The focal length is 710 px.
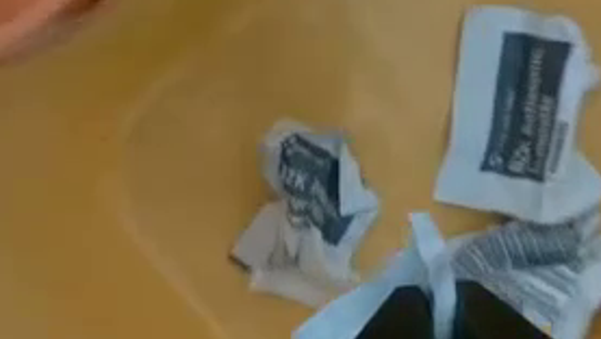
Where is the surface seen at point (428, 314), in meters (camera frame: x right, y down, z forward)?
(0.017, 0.019, 0.090)

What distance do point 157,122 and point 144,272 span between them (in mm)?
37

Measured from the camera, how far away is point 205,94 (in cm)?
17.7

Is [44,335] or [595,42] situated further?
[595,42]

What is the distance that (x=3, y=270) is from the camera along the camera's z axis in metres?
0.132

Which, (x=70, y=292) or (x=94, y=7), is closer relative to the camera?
(x=94, y=7)

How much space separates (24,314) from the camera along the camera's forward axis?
13.2 centimetres

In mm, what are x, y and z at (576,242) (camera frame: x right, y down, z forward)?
(71, 19, 175)

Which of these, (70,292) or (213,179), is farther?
(213,179)

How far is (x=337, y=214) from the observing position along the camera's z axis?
0.180 m

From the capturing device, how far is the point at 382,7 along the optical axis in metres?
0.175

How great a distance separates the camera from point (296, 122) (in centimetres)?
17.8

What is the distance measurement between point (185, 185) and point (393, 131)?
55 millimetres

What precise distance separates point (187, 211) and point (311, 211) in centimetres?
3.1

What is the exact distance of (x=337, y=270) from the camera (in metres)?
0.182

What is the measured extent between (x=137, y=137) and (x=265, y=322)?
58mm

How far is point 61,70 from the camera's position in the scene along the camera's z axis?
14.8cm
